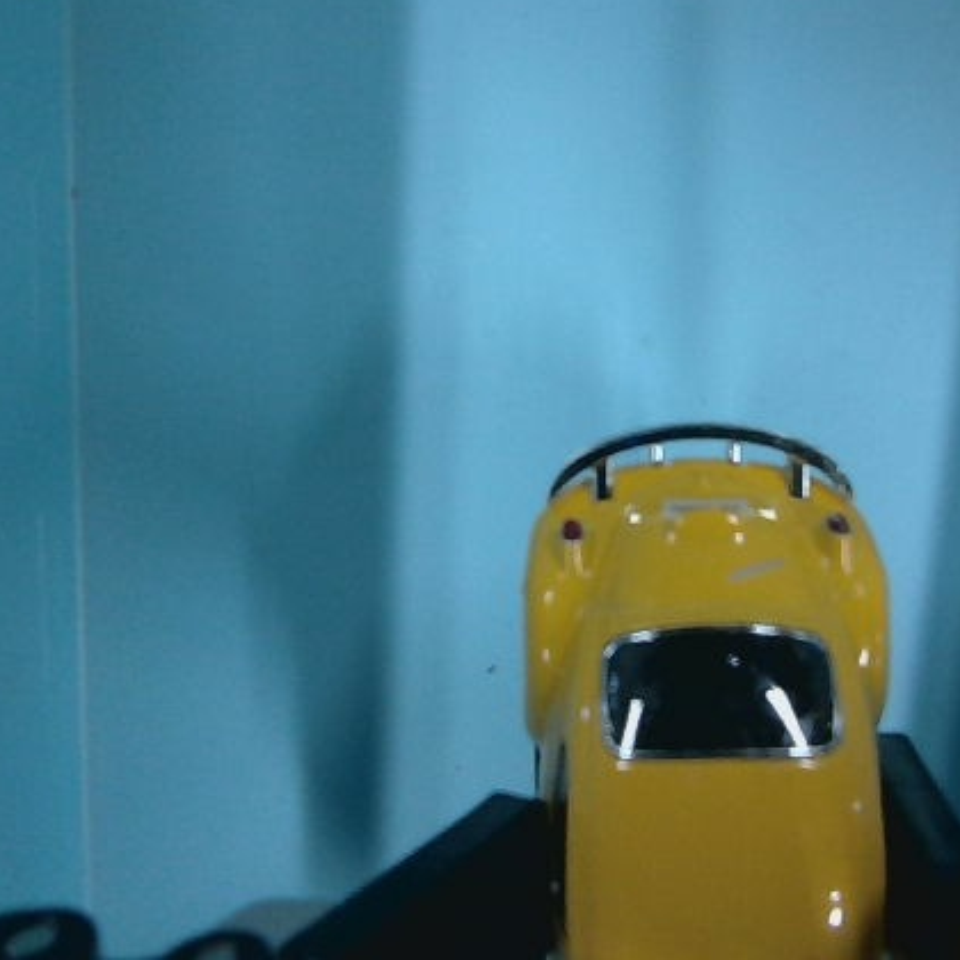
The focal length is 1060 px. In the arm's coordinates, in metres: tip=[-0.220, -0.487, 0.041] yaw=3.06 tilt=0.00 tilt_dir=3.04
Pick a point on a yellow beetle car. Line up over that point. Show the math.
Yellow beetle car: at (705, 584)
Going straight down, the gripper lands at: (668, 693)
Offset right in the picture ≈ 0.001 m
Offset up in the picture ≈ 0.039 m
Picture right, in the arm's axes = (cos(yaw), sin(yaw)) = (cos(3.06), sin(3.06)) = (-0.997, 0.082)
Picture up, in the arm's axes = (-sin(yaw), cos(yaw)) = (-0.082, -0.997)
Move = offset right * picture right + offset up * picture up = 0.001 * (-0.997, 0.082) + 0.039 * (-0.082, -0.997) = (-0.004, -0.039) m
Target = tip + move = (-0.220, -0.487) + (-0.004, -0.039) = (-0.224, -0.526) m
Distance to move = sqrt((-0.004)^2 + (-0.039)^2) = 0.039 m
Already lined up (within 0.02 m)? 0.039 >= 0.02, so no
